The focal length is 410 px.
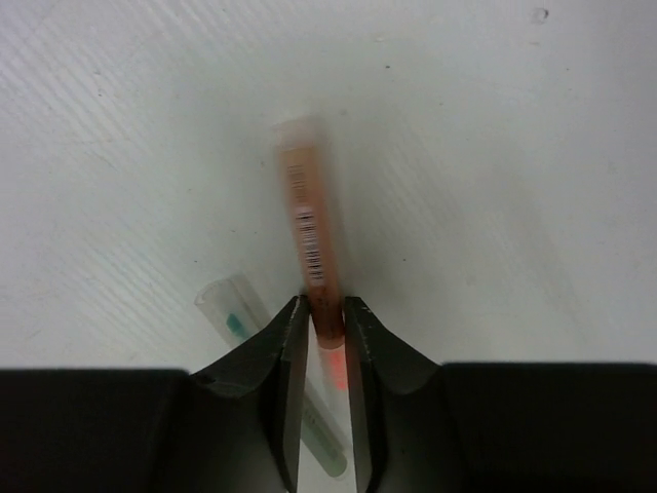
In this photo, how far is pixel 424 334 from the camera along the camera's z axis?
6.17 inches

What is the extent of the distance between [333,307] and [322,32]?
0.280 ft

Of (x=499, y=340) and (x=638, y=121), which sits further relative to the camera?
(x=499, y=340)

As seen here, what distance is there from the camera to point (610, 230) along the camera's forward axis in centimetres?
13.4

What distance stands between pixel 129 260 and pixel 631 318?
7.39 inches

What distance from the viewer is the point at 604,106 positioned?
114 mm

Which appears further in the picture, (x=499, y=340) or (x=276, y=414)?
(x=499, y=340)

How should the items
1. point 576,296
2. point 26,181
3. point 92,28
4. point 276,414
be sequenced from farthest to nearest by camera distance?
1. point 576,296
2. point 26,181
3. point 92,28
4. point 276,414

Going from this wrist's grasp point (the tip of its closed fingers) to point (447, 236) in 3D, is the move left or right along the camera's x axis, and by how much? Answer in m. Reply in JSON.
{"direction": "right", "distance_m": 0.041}

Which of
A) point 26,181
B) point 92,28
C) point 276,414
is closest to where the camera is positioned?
point 276,414

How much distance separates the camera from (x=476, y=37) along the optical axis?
105 millimetres

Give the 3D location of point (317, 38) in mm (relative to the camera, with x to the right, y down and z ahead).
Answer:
(-2, -54, 105)

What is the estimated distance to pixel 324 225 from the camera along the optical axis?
0.127 metres

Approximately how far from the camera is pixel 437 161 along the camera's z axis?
12.2cm

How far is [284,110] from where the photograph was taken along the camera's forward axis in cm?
11.4

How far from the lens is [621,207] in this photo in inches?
5.13

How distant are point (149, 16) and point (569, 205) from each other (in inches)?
5.31

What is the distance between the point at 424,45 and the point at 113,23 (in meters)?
0.081

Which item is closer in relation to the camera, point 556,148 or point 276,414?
point 276,414

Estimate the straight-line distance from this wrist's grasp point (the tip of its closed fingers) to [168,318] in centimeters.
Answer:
5.9

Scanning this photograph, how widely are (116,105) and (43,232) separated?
0.053m

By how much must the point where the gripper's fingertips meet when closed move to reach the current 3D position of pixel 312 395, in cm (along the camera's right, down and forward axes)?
(-0.5, 4.4, 2.5)

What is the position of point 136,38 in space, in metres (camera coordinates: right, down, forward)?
(-0.049, -0.054, 0.105)

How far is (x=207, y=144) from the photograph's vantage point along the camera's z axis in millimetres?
119

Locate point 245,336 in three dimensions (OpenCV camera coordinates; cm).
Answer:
(-3.0, 3.5, 15.5)

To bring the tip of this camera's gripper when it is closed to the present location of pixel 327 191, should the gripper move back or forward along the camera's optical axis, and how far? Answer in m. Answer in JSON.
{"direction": "back", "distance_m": 0.022}

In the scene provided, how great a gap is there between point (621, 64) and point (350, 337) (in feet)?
0.342
